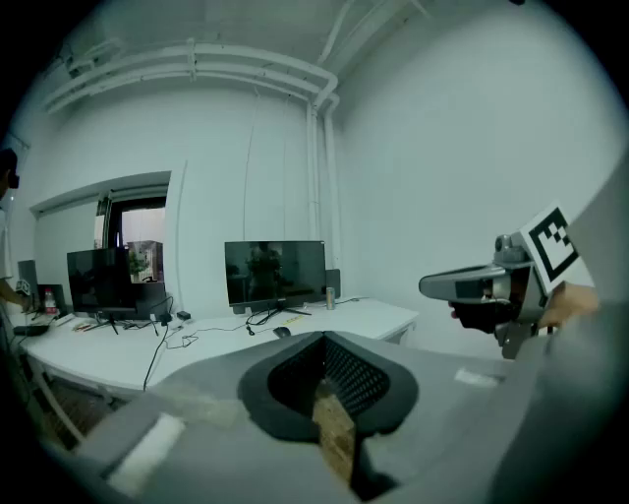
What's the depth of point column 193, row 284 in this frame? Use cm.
80.6 cm
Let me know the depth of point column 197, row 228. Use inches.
32.7 in
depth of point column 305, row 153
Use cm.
120.4 cm
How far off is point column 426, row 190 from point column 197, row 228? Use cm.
149.2 cm
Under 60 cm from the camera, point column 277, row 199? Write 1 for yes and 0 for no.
0
